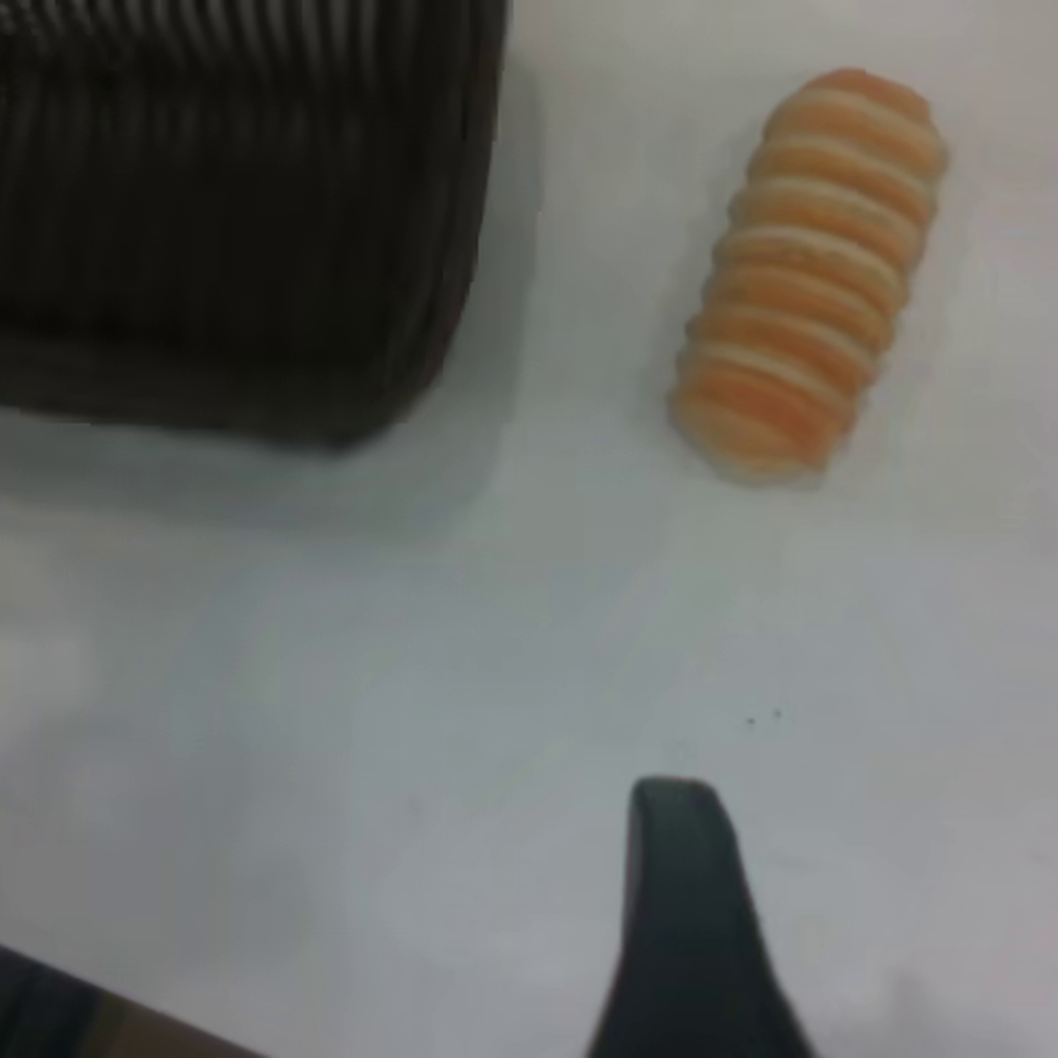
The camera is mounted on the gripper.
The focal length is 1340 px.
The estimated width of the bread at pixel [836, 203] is 6.3 cm.
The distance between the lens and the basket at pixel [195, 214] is 50.8 cm.
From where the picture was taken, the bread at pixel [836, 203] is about 44.4 cm away.
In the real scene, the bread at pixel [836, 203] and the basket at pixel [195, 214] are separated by 23.2 cm, point to point.
